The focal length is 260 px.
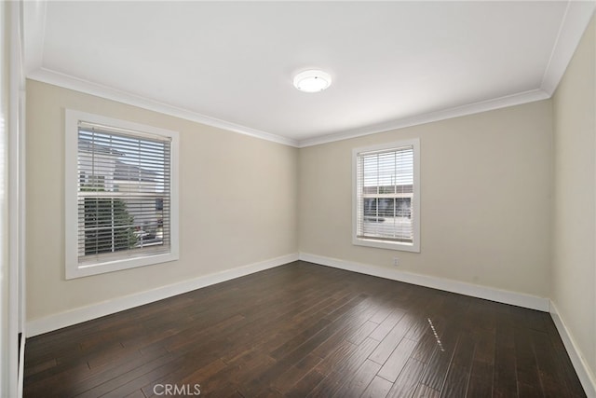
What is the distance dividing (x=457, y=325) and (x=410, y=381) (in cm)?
116

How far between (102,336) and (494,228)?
458cm

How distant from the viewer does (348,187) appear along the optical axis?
480 centimetres

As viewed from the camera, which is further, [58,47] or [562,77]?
[562,77]

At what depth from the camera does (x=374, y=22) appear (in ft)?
6.10

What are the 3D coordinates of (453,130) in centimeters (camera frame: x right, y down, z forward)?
(220, -97, 363)

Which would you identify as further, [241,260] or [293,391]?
[241,260]

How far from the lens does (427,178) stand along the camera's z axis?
387 centimetres

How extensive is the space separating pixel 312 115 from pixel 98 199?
115 inches

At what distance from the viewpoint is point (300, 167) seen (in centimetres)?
555

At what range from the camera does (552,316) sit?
2.78 meters

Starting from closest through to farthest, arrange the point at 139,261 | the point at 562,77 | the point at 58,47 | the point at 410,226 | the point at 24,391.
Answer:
the point at 24,391, the point at 58,47, the point at 562,77, the point at 139,261, the point at 410,226

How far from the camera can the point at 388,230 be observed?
4.34 metres

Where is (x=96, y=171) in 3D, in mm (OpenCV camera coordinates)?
(-2268, -304, 2891)

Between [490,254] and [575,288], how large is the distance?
50.8 inches

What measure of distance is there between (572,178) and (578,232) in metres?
0.51

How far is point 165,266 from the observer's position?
344cm

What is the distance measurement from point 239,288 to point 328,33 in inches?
131

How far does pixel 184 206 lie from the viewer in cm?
364

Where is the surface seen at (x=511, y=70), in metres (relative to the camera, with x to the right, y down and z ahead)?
(2.10, -1.26, 2.53)

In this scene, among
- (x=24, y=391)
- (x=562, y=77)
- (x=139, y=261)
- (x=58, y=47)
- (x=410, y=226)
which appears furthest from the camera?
(x=410, y=226)

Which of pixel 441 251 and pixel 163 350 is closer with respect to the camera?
pixel 163 350

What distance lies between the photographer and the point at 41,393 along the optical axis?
5.68 ft
